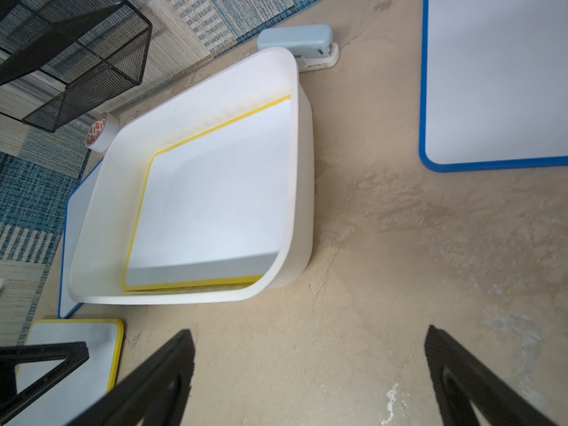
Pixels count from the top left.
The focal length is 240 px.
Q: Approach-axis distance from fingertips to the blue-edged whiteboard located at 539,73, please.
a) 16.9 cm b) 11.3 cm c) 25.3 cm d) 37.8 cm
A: a
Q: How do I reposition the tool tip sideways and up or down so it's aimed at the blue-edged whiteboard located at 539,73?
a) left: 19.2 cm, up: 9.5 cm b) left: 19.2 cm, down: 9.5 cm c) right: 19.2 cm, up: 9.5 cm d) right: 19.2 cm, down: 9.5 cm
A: c
